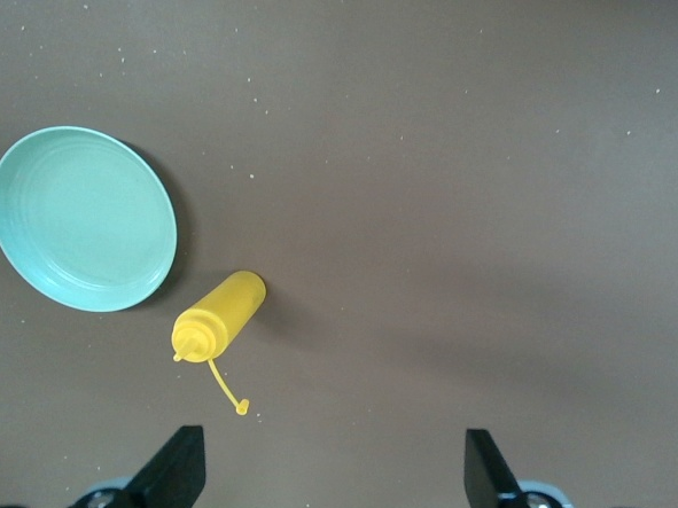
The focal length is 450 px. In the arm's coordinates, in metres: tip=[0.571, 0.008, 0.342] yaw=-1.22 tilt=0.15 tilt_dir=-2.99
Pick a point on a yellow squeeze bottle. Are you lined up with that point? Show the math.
Yellow squeeze bottle: at (207, 327)
Spot straight below the gripper: (364, 252)
Error right in the picture ~ -0.126 m
Error up in the picture ~ -0.034 m
Picture right, in the arm's axes = (cos(yaw), sin(yaw)) = (cos(-1.22), sin(-1.22)) = (0.344, -0.939)
Picture up, in the arm's axes = (-sin(yaw), cos(yaw)) = (0.939, 0.344)
Move = error right * picture right + error up * picture up = -0.126 * (0.344, -0.939) + (-0.034) * (0.939, 0.344) = (-0.075, 0.107) m
Target = tip + move = (0.571, 0.008) + (-0.075, 0.107) = (0.496, 0.115) m
Length of the move = sqrt((-0.075)**2 + 0.107**2) = 0.131 m
Lined up (within 0.02 m)? 0.131 >= 0.02, so no
